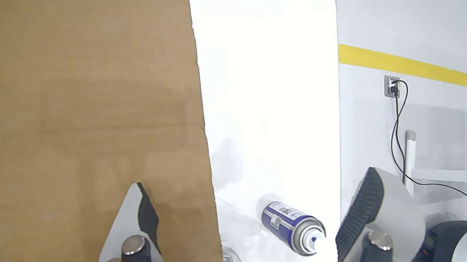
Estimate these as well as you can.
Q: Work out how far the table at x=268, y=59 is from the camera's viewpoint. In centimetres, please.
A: 30.1 cm
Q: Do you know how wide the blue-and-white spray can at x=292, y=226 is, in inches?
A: 1.7 in
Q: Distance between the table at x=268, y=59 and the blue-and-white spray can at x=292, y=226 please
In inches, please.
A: 8.9 in
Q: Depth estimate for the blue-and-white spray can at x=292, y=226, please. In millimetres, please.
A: 233 mm
